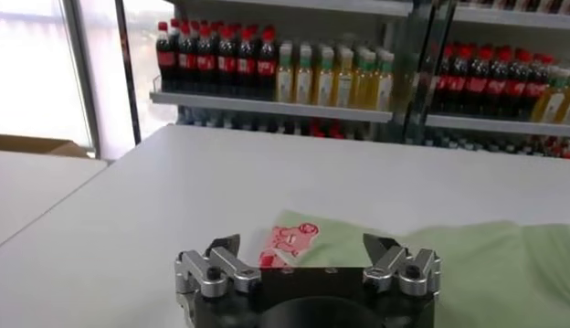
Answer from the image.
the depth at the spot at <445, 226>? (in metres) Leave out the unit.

0.369

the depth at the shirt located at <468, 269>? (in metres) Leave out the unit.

0.298

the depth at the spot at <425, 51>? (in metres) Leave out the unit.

0.928

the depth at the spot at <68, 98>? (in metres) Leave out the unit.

1.845

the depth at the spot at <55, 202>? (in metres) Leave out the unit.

0.350

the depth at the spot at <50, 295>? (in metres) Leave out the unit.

0.243

